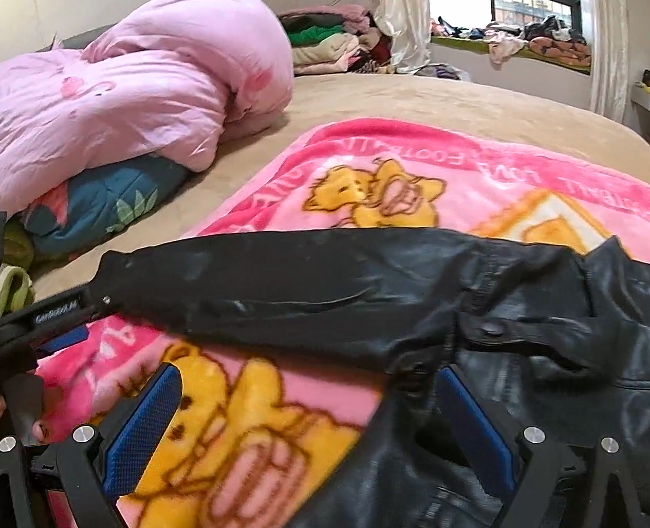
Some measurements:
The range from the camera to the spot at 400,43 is 1982 millimeters.
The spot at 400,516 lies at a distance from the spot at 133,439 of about 147 millimeters.
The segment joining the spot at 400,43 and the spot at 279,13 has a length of 938 millimeters.
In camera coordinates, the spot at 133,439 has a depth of 67 millimeters.
